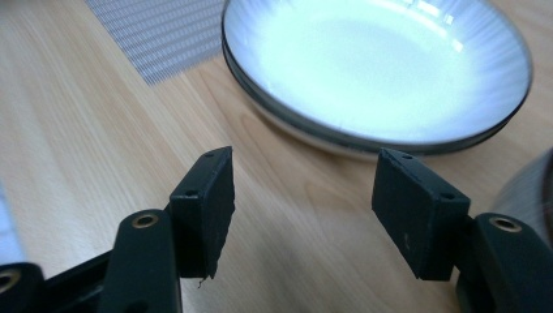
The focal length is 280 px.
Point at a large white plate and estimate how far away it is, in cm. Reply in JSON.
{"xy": [399, 74], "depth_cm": 19.0}
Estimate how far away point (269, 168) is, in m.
0.158
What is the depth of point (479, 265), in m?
0.061
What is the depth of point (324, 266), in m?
0.131
